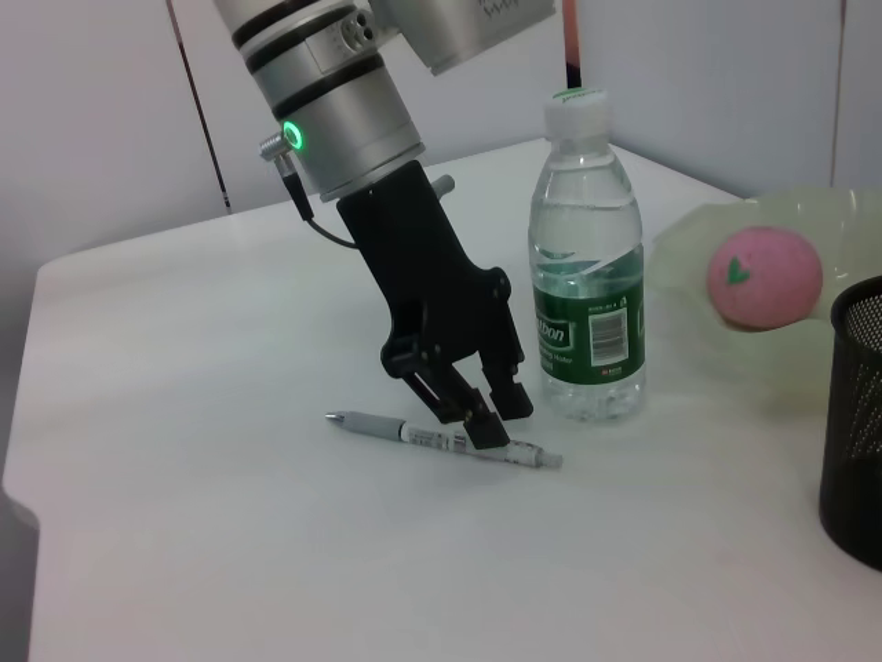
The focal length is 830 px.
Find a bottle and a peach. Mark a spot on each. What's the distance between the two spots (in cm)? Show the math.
Bottle: pixel (586, 262), depth ≈ 42.0 cm
Peach: pixel (765, 279), depth ≈ 50.5 cm
Offset in the image plane ≈ 12.1 cm
Depth offset = 50.5 - 42.0 = 8.5 cm
Total distance = √(offset in the image plane² + depth offset²) = √(12.1² + 8.5²) = 14.8 cm
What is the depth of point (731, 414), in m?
0.465
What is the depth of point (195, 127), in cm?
86.2
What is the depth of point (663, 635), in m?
0.342
